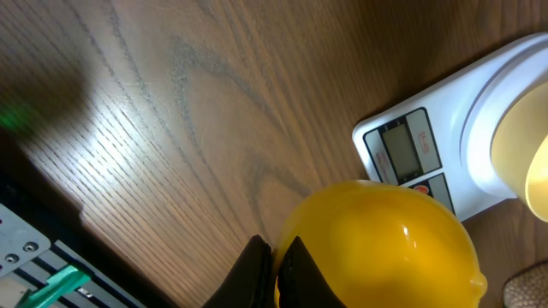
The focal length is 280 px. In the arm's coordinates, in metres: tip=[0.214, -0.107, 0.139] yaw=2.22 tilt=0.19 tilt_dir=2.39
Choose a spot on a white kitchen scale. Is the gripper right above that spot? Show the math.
White kitchen scale: pixel (423, 142)
Going straight down, the gripper lands at: (241, 120)
Error right in the picture ≈ 0.152 m
Error up in the picture ≈ -0.018 m
Picture right, in the arm's axes = (cos(yaw), sin(yaw)) = (cos(2.22), sin(2.22)) = (-0.605, 0.797)
Picture up, in the arm's axes = (-sin(yaw), cos(yaw)) = (-0.797, -0.605)
Move = error right × picture right + error up × picture up = 0.152 × (-0.605, 0.797) + (-0.018) × (-0.797, -0.605) = (-0.078, 0.132) m
Target = tip + move = (0.214, -0.107) + (-0.078, 0.132) = (0.136, 0.025) m
Distance to move = √((-0.078)² + 0.132²) = 0.153 m
Lined up (within 0.02 m)? 0.153 ≥ 0.02, so no
